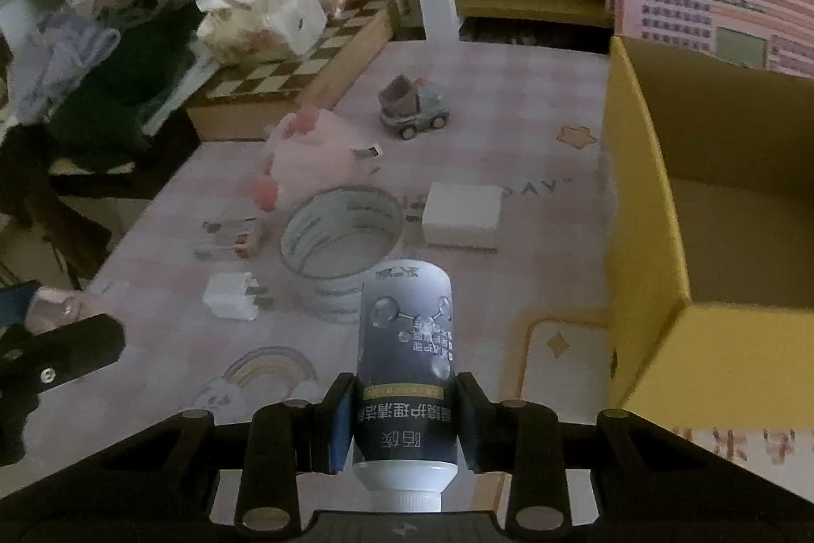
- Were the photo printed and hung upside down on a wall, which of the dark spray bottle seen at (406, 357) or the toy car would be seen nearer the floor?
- the toy car
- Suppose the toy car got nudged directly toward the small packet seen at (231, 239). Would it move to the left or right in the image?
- left
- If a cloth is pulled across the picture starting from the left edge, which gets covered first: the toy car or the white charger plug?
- the white charger plug
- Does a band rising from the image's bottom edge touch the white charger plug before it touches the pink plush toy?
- yes
